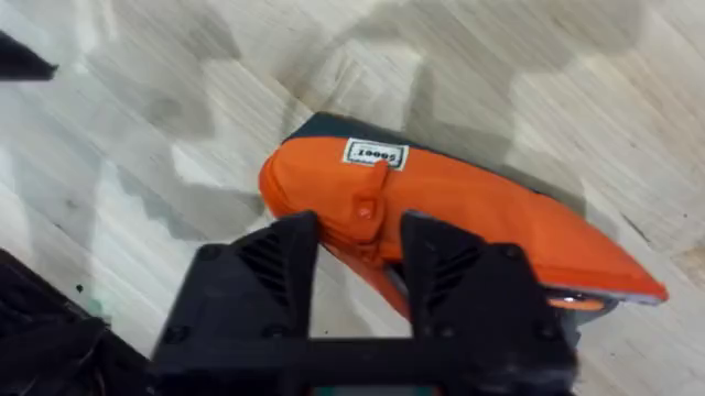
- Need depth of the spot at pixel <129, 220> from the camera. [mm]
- approximately 333 millimeters
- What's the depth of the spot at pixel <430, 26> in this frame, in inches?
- approximately 9.9 inches
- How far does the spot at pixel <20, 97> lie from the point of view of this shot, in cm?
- approximately 31.3 centimeters
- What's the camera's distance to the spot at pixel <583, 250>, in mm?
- approximately 221 millimeters
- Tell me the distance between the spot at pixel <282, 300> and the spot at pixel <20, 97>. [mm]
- approximately 320 millimeters
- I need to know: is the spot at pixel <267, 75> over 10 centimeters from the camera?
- yep
